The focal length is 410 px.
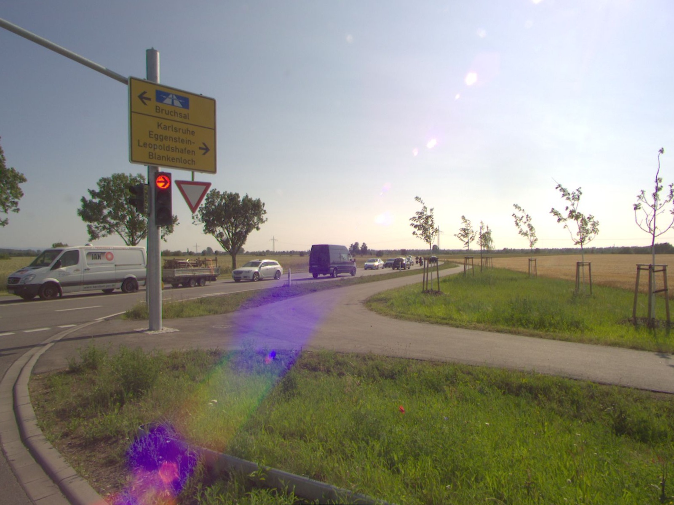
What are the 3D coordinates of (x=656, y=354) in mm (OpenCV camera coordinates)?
(6474, 1984, 8560)

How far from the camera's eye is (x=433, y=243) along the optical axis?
21.5 m

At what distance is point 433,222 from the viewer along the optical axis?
70.2ft

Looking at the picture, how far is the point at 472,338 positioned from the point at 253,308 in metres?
7.63

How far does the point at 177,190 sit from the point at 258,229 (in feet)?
129

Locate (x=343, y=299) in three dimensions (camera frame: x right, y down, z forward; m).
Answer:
(0.25, 2.01, 18.42)

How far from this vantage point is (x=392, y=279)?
32634 millimetres

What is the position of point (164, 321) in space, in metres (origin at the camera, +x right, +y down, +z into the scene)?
(-4.44, 1.70, 10.42)

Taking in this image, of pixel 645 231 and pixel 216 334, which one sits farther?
pixel 645 231

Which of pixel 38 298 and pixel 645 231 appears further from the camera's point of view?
pixel 38 298

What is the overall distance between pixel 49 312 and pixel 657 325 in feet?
58.8

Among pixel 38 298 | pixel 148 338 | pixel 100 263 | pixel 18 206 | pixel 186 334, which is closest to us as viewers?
pixel 148 338

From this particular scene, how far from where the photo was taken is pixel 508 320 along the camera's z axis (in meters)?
11.6

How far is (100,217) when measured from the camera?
36.1 m

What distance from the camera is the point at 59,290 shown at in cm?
1761

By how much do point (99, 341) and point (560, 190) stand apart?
22.7m

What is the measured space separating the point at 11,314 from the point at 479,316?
13.7 meters

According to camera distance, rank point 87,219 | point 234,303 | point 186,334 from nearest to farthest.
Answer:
point 186,334 < point 234,303 < point 87,219

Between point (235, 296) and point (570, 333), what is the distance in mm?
12514

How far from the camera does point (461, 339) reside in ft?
30.8

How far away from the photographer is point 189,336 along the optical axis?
28.6ft

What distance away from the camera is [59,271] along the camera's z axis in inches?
684

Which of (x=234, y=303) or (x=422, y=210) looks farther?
(x=422, y=210)
